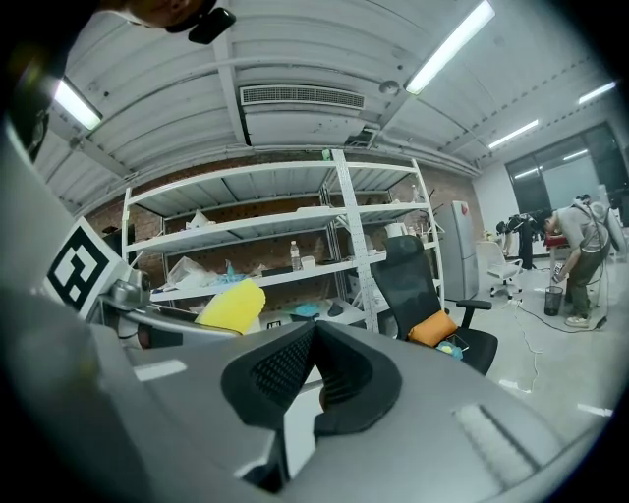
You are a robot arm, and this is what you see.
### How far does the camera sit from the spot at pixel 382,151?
5.9 feet.

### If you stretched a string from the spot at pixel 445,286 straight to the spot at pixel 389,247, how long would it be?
6.2 feet.

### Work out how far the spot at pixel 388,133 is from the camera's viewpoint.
6.0 feet.

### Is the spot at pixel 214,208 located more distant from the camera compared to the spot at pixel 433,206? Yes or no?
No.

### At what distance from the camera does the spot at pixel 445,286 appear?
5.9 feet.

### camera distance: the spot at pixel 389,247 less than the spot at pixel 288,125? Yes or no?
Yes.

